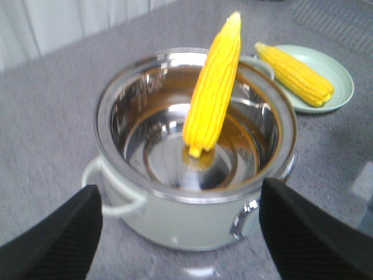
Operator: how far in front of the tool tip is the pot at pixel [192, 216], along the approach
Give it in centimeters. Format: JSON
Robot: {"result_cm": 13.1}
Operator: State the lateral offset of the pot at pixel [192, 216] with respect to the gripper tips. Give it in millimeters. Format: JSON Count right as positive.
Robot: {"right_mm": 16}
